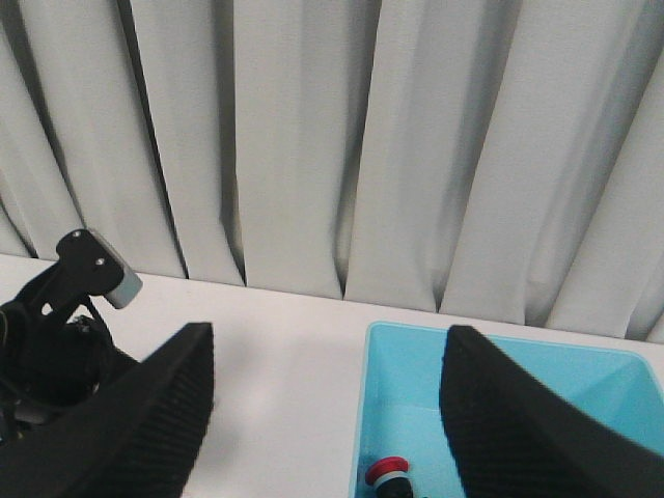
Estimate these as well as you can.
The camera depth at the spot at 293,391 is 52.9 cm.
The spot at 244,192 has a depth from the camera of 55.4 cm.
Between the spot at 195,255 and the spot at 574,51, the distance is 46.2 cm.
